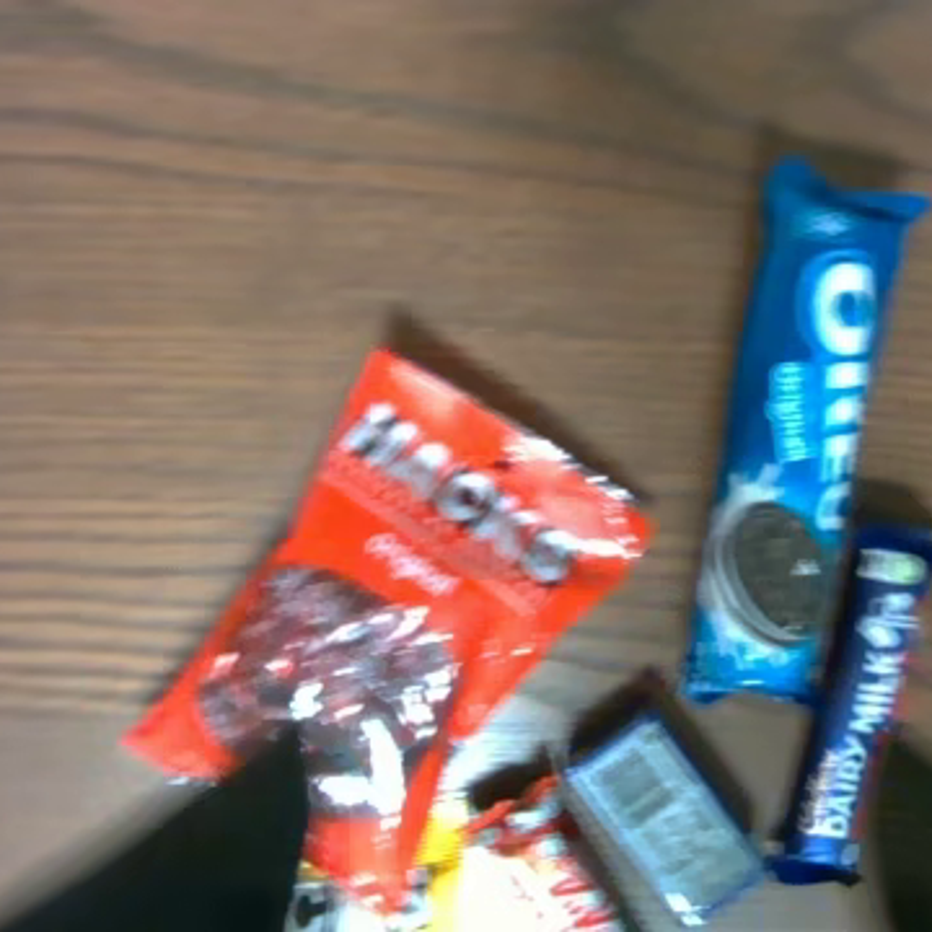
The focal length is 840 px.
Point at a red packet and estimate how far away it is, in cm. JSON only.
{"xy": [464, 539], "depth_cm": 28.7}
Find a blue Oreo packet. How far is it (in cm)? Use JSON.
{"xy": [832, 236], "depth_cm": 27.0}
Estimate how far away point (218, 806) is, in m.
0.07
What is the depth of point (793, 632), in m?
0.28
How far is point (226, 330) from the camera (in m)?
0.30
